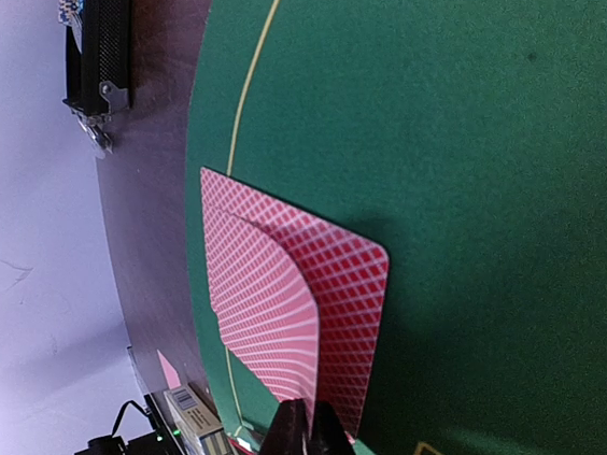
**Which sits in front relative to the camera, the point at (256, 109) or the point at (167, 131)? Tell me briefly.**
The point at (256, 109), it seems.

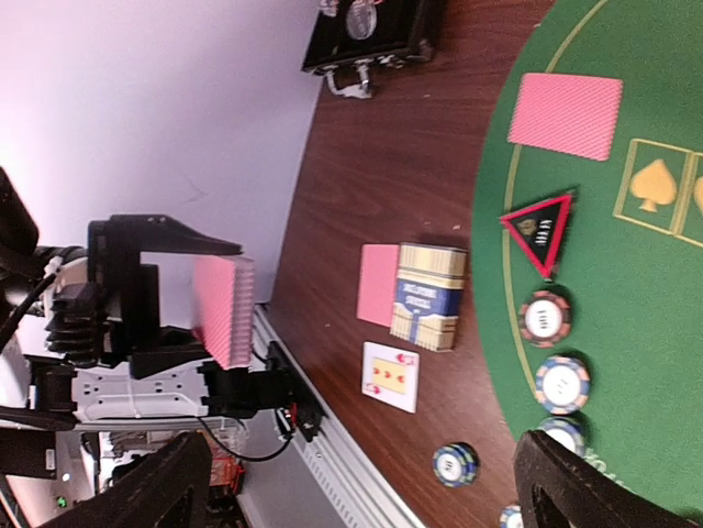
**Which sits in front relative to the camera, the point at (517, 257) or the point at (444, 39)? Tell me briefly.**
The point at (517, 257), it seems.

